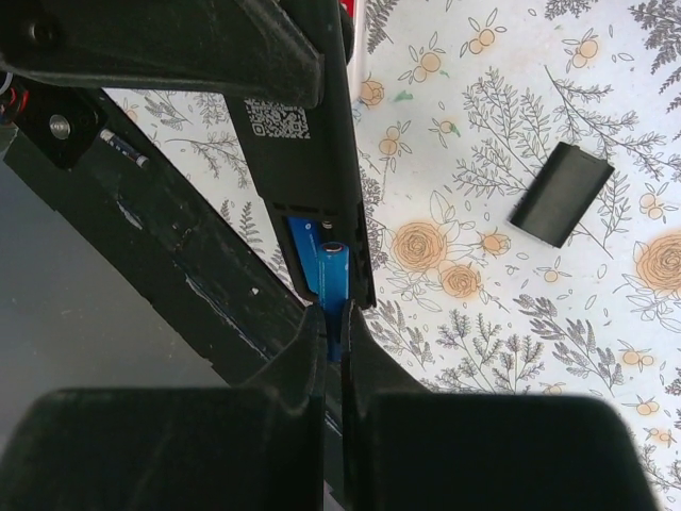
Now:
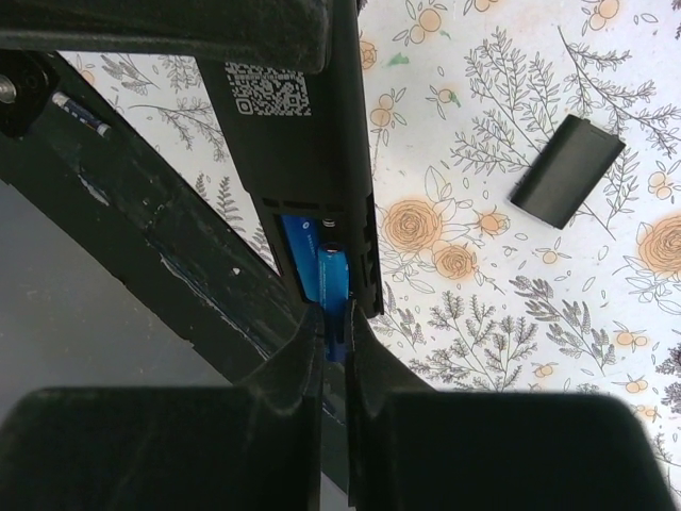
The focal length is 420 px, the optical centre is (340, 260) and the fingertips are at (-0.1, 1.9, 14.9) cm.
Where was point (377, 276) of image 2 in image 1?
[368, 272]
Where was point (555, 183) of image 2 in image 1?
[551, 204]
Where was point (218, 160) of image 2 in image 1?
[242, 187]
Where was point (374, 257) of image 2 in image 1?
[365, 256]
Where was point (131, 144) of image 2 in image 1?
[165, 173]
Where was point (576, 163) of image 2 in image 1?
[569, 185]
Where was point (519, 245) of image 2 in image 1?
[521, 264]
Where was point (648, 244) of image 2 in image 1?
[645, 262]
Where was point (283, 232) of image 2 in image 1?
[290, 232]
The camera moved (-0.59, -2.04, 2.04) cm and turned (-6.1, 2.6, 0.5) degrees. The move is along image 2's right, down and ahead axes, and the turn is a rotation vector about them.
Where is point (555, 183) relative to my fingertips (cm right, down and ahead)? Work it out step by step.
Same point in image 1: (551, 204)
Lens distortion: small
Without the rotation = (551, 204) rotated by (6.1, -2.6, -0.5) degrees = (531, 158)
Shift in y = 158 − 183 = -25 px
Pixels from centre = 158 − 260 = -102 px
Depth = (focal length × move down − pixels from centre × move ahead) ÷ shift = (420 × (-2.04) − (-102) × 2.04) ÷ (-25) = (-856.8 − (-208.08)) ÷ (-25) = -648.72 ÷ (-25) = 25.9 cm
Right of the camera ≈ 13.4 cm
Down from the camera ≈ -4.8 cm
From the fingertips = (right, down, depth) − fingertips = (13.4, -4.8, 25.9) − (-0.1, 1.9, 14.9) = (13.5, -6.7, 11.0) cm
If I closed now, would that point be between the fingertips? no
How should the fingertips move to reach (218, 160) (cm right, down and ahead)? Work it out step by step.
Same point in image 1: (242, 187)
Lens distortion: small
Without the rotation = (242, 187) rotated by (6.1, -2.6, -0.5) degrees = (218, 140)
Shift in y = 140 − 160 = -20 px
Pixels from centre = 140 − 260 = -120 px
Depth = (focal length × move down − pixels from centre × move ahead) ÷ shift = (420 × (-2.04) − (-120) × 2.04) ÷ (-20) = (-856.8 − (-244.8)) ÷ (-20) = -612 ÷ (-20) = 30.6 cm
Right of the camera = (x − centre x) × depth ÷ focal length = (218 − 340) × 30.6 ÷ 420 = -8.9 cm
Down from the camera = (y − centre y) × depth ÷ focal length = (160 − 260) × 30.6 ÷ 420 = -7.3 cm
From the fingertips = (right, down, depth) − fingertips = (-8.9, -7.3, 30.6) − (-0.1, 1.9, 14.9) = (-8.8, -9.2, 15.7) cm
If I closed now, would that point be between the fingertips? no
